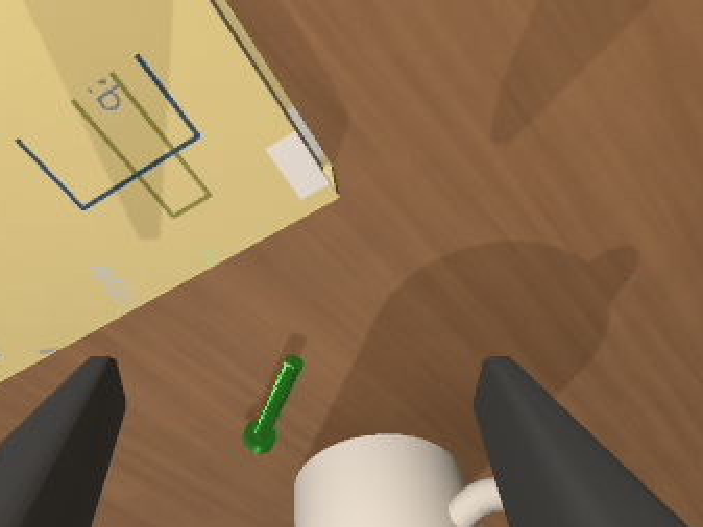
the bolt at x=261, y=430 z-depth	18 cm.
the point at x=489, y=346 ↔ the bolt at x=261, y=430 distance	8 cm.
the point at x=549, y=286 distance from viewpoint	17 cm.
camera-to-point at x=489, y=346 distance	18 cm.
true distance the point at x=395, y=21 to the point at x=280, y=67	3 cm.
far object the point at x=163, y=346 vs the point at x=395, y=21	The point at x=163, y=346.
